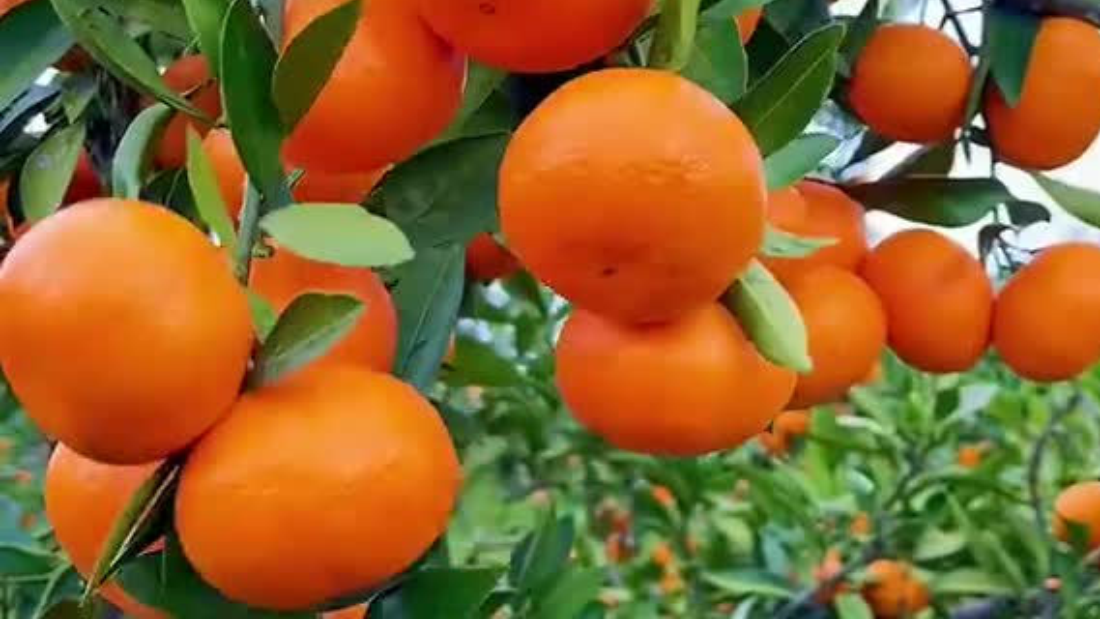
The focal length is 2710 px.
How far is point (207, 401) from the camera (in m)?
0.600
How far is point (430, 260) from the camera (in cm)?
71.5
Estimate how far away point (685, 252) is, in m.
0.610
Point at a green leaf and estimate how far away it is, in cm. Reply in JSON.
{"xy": [254, 101], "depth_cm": 62.7}
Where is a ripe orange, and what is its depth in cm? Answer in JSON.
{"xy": [316, 488], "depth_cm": 60.3}
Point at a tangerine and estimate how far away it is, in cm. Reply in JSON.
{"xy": [633, 194], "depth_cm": 60.5}
